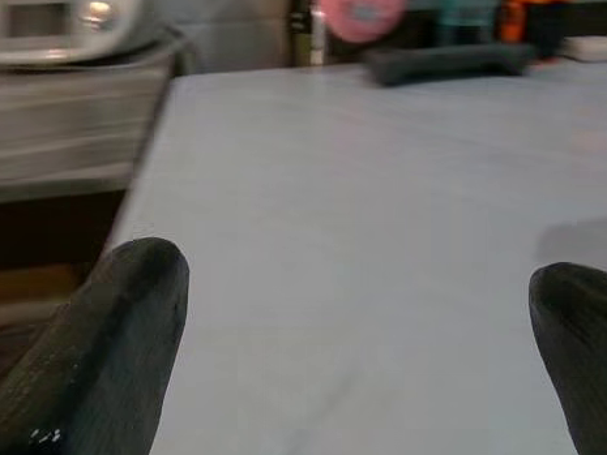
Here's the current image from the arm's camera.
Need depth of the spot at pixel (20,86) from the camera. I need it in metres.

0.711 m

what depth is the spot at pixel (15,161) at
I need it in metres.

0.458 m

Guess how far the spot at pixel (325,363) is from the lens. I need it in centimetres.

21.6 cm

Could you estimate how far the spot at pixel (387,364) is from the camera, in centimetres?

21.3 cm

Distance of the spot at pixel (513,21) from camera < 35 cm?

no

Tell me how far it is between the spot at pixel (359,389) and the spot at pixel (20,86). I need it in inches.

27.1 in

